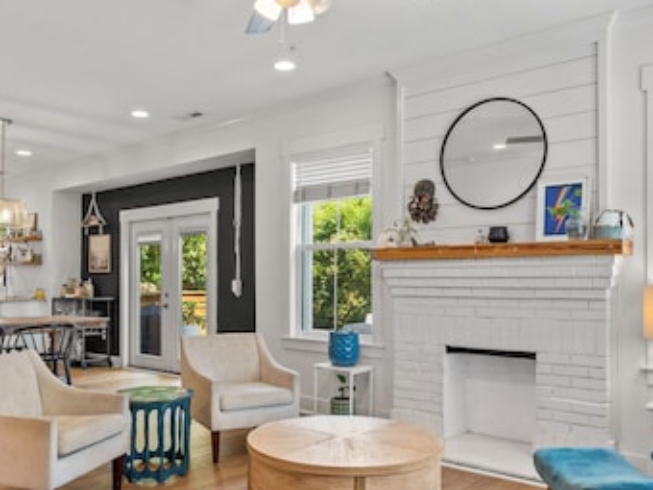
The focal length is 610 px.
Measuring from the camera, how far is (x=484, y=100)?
14.2ft

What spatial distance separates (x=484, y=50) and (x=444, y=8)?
705mm

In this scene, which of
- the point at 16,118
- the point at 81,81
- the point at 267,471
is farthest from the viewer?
the point at 16,118

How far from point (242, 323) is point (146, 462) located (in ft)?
9.81

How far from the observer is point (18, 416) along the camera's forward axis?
9.62 ft

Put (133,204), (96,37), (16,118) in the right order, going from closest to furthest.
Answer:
(96,37) → (16,118) → (133,204)

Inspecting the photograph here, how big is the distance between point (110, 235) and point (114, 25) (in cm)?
485

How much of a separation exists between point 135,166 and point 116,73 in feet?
8.15

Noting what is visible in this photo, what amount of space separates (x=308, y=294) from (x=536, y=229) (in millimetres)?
2226

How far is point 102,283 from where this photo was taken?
836 cm

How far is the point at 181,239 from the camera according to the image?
24.2 feet

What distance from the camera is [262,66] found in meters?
4.68

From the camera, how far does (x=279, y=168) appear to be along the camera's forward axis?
5.64 m

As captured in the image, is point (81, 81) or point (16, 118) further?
point (16, 118)

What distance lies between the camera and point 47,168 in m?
8.39

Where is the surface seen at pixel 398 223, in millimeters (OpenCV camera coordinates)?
(529, -149, 4590)

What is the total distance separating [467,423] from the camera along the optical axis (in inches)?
178

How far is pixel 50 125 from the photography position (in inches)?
246

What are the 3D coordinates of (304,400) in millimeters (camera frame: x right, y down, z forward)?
(-201, 1389, 5371)

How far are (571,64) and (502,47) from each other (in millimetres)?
473

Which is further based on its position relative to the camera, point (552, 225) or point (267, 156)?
point (267, 156)

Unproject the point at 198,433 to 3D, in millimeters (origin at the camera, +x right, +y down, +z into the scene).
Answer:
(-999, 1471, 4664)
